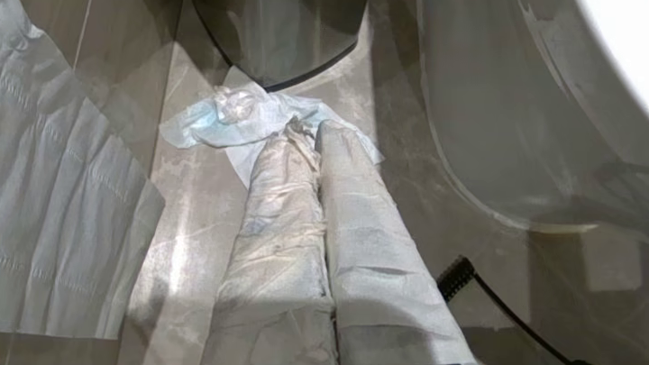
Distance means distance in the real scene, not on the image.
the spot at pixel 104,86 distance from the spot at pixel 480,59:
16 in
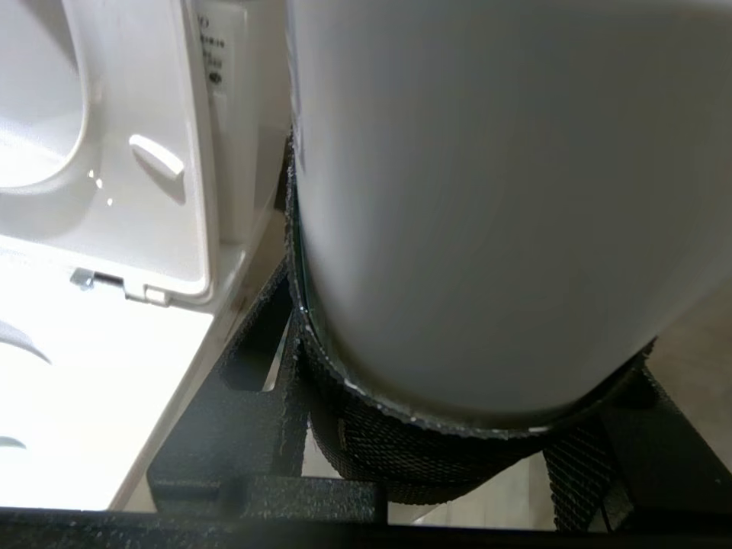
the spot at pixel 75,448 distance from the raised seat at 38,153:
11 in
